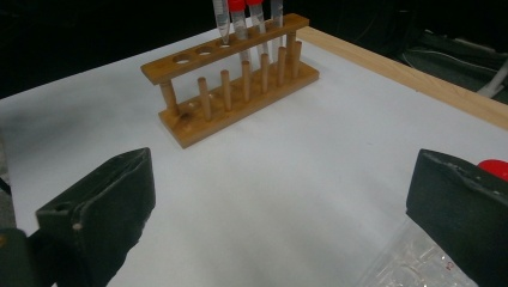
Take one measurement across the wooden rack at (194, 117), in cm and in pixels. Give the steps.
True span ≈ 19.5 cm
Edge pixels: (167, 105), (300, 54)
Span in the image = √((300 - 167)² + (105 - 54)²) = 142 px
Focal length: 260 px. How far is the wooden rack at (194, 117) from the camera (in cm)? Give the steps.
Depth = focal length · true span / span in the image = 260 · 19.5 / 142 = 35.7 cm
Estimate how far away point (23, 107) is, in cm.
38.6
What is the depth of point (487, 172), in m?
0.07
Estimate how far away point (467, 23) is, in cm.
169.9
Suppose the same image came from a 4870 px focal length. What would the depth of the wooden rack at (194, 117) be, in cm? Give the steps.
Depth = focal length · true span / span in the image = 4870 · 19.5 / 142 = 668.8 cm
